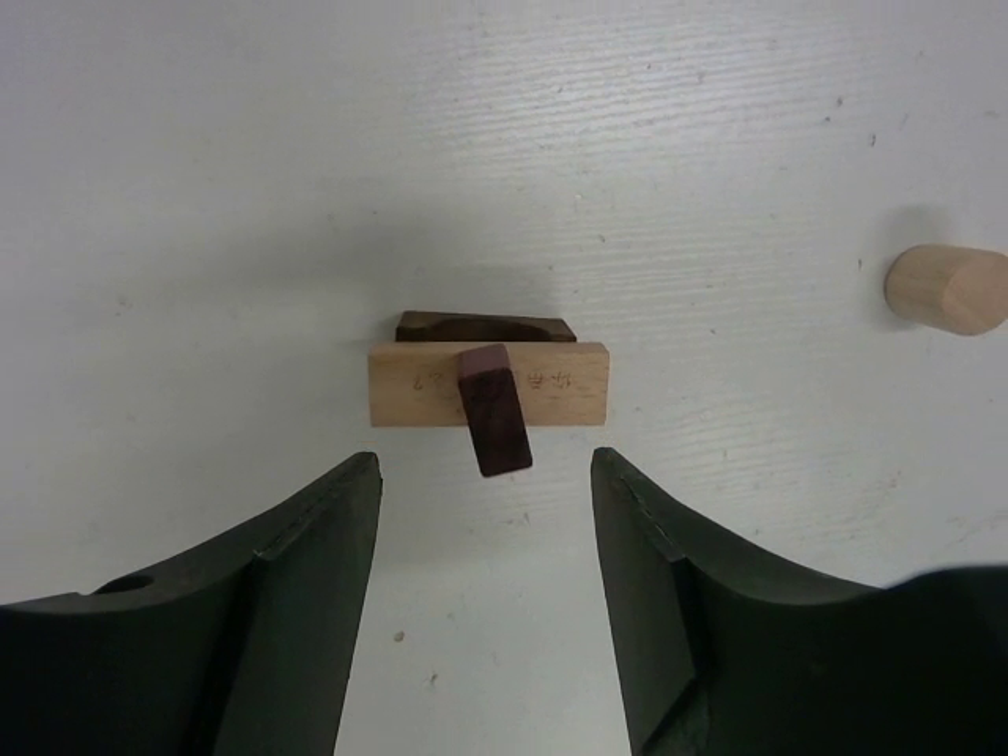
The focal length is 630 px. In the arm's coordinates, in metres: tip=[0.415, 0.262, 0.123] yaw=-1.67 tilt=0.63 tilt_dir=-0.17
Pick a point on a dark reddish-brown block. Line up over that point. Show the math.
Dark reddish-brown block: at (489, 389)
Spot straight below the gripper: (484, 438)
Gap right in the picture ≈ 0.002 m
Gap up in the picture ≈ 0.013 m
Picture right, in the arm's axes = (cos(yaw), sin(yaw)) = (cos(-1.67), sin(-1.67)) = (-0.099, -0.995)
Picture up, in the arm's axes = (-sin(yaw), cos(yaw)) = (0.995, -0.099)
Move = gap right × picture right + gap up × picture up = 0.002 × (-0.099, -0.995) + 0.013 × (0.995, -0.099) = (0.013, -0.003) m
Goal = tip + move = (0.415, 0.262) + (0.013, -0.003) = (0.428, 0.259) m
Length of the move = √(0.013² + (-0.003)²) = 0.013 m
Lined up already (within 0.02 m)? 0.013 < 0.02, so yes
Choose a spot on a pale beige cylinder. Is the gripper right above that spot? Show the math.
Pale beige cylinder: at (942, 287)
Spot straight below the gripper: (484, 438)
Gap right in the picture ≈ 0.157 m
Gap up in the picture ≈ 0.034 m
Picture right, in the arm's axes = (cos(yaw), sin(yaw)) = (cos(-1.67), sin(-1.67)) = (-0.099, -0.995)
Picture up, in the arm's axes = (-sin(yaw), cos(yaw)) = (0.995, -0.099)
Move = gap right × picture right + gap up × picture up = 0.157 × (-0.099, -0.995) + 0.034 × (0.995, -0.099) = (0.018, -0.160) m
Goal = tip + move = (0.415, 0.262) + (0.018, -0.160) = (0.433, 0.102) m
Length of the move = √(0.018² + (-0.160)²) = 0.161 m
Lined up (within 0.02 m)? 0.161 ≥ 0.02, so no
